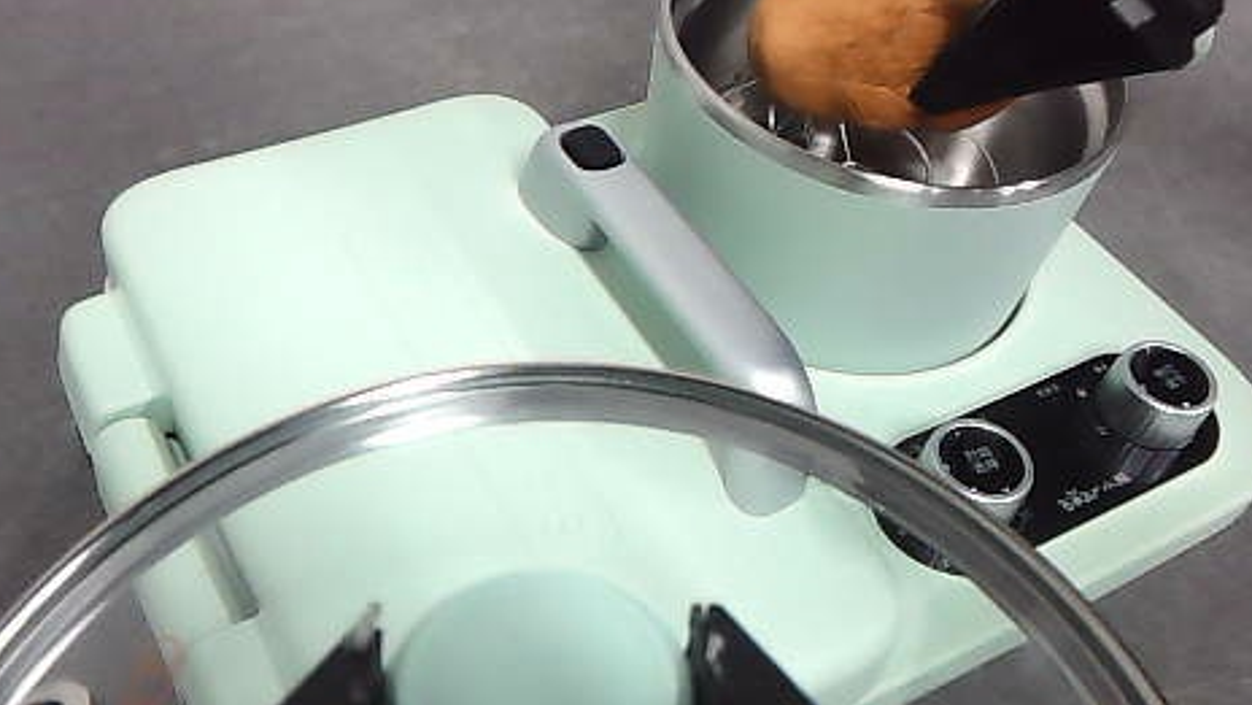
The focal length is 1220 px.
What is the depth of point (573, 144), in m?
0.39
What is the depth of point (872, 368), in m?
0.42
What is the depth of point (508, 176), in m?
0.43
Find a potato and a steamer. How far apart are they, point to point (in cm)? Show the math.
Potato: pixel (870, 17), depth ≈ 40.5 cm
Steamer: pixel (870, 255), depth ≈ 38.1 cm
Gap in the image plane ≈ 8.1 cm
Depth gap = 40.5 - 38.1 = 2.4 cm
Total distance = √(gap in the image plane² + depth gap²) = √(8.1² + 2.4²) = 8.4 cm
